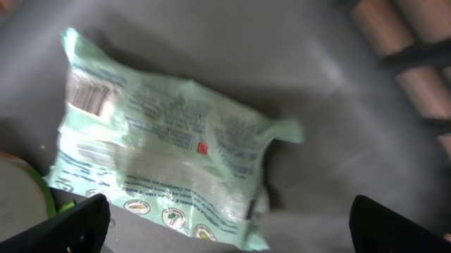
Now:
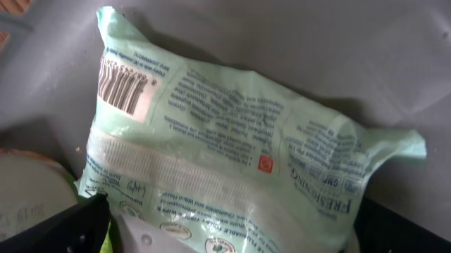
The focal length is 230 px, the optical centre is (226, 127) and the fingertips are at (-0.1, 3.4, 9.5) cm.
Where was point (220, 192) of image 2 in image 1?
[171, 171]
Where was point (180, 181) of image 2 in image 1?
[140, 165]
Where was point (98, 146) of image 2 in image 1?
[71, 142]
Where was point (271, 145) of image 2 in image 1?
[205, 134]
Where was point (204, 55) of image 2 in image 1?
[155, 67]
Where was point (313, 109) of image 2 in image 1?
[234, 107]
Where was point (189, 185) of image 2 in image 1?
[147, 168]
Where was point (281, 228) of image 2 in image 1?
[215, 192]
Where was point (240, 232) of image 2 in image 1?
[188, 201]
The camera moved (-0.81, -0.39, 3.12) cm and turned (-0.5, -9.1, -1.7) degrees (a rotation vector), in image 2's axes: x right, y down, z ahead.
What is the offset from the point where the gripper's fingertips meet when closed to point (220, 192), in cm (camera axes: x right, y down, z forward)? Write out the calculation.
Same point in image 1: (171, 171)
Lens distortion: small
Without the rotation = (171, 171) rotated by (0.5, 9.1, 1.7) degrees = (207, 167)
Parallax in y = 167 − 192 = -25 px
Pixels from centre = 167 − 127 = 40 px
Depth = (focal length × move down − pixels from centre × move ahead) ÷ parallax = (230 × (-0.39) − 40 × 3.12) ÷ (-25) = (-89.7 − 124.8) ÷ (-25) = -214.5 ÷ (-25) = 8.6 cm
Right of the camera = (x − centre x) × depth ÷ focal length = (220 − 226) × 8.6 ÷ 230 = -0.2 cm
Down from the camera = (y − centre y) × depth ÷ focal length = (192 − 127) × 8.6 ÷ 230 = 2.4 cm
From the fingertips = (right, down, depth) − fingertips = (-0.2, 2.4, 8.6) − (-0.1, 3.4, 9.5) = (-0.1, -1.0, -0.9) cm
Is that point where the fingertips would close? maybe
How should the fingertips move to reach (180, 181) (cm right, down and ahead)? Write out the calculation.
Same point in image 1: (140, 165)
Lens distortion: small
Without the rotation = (140, 165) rotated by (0.5, 9.1, 1.7) degrees = (179, 159)
Parallax in y = 159 − 181 = -22 px
Pixels from centre = 159 − 127 = 32 px
Depth = (focal length × move down − pixels from centre × move ahead) ÷ parallax = (230 × (-0.39) − 32 × 3.12) ÷ (-22) = (-89.7 − 99.84) ÷ (-22) = -189.54 ÷ (-22) = 8.6 cm
Right of the camera = (x − centre x) × depth ÷ focal length = (180 − 226) × 8.6 ÷ 230 = -1.7 cm
Down from the camera = (y − centre y) × depth ÷ focal length = (181 − 127) × 8.6 ÷ 230 = 2.0 cm
From the fingertips = (right, down, depth) − fingertips = (-1.7, 2.0, 8.6) − (-0.1, 3.4, 9.5) = (-1.6, -1.4, -0.9) cm
Is that point where the fingertips would close? maybe
